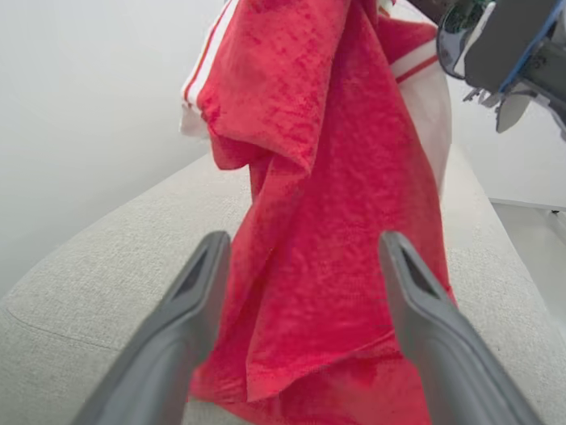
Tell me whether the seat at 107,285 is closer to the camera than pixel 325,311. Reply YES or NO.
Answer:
NO.
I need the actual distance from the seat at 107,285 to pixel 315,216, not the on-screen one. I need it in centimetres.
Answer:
About 23.9 centimeters.
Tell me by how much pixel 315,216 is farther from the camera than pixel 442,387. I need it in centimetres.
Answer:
About 15.7 centimeters.
